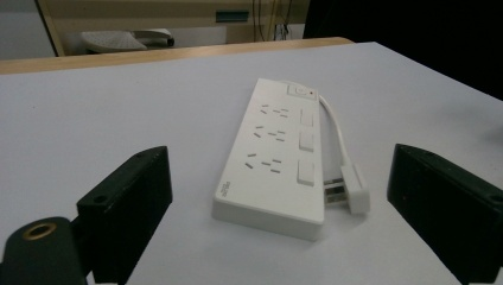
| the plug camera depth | 21.1 centimetres |
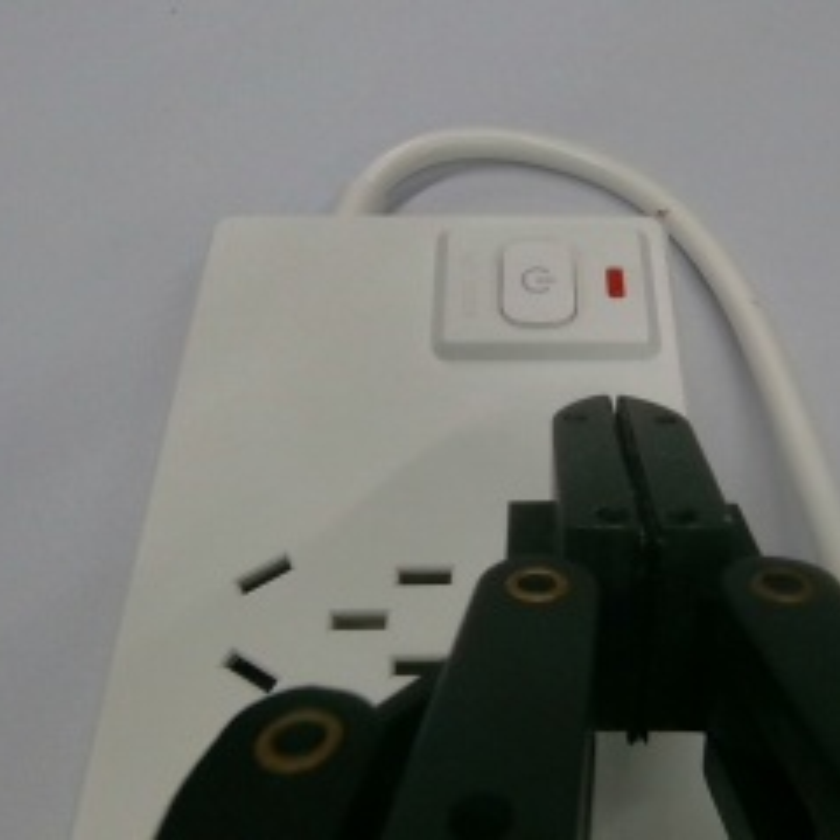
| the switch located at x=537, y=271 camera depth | 13.4 centimetres |
